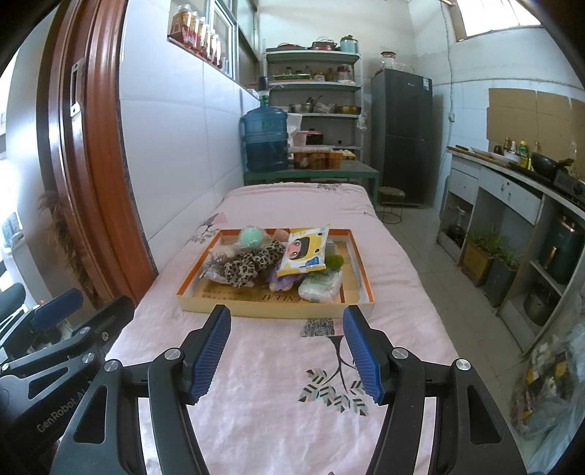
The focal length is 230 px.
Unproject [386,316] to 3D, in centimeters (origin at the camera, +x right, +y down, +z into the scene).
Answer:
(14.7, 10.2, 30.8)

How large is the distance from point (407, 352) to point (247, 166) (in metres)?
1.388

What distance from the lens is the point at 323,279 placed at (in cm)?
35.1

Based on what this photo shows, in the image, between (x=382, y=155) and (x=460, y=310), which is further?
(x=382, y=155)

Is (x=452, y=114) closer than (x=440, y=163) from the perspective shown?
Yes

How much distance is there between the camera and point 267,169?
129.5 cm

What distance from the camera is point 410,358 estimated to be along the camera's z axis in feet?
0.227

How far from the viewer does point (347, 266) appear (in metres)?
0.414

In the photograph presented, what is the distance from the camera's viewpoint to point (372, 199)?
136.8 cm

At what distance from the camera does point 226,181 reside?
0.942 m

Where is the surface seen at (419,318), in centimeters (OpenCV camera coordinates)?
(20.3, 10.7, 29.6)

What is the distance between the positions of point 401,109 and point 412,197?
971 millimetres

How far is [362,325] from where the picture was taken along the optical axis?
9.6 cm

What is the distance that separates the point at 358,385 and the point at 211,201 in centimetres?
74.4

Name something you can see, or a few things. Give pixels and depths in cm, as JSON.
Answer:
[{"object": "tray", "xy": [256, 307], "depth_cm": 30.8}]

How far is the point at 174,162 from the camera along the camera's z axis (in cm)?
49.9

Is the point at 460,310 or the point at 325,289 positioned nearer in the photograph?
the point at 325,289

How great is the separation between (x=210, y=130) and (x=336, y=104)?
77.71 inches
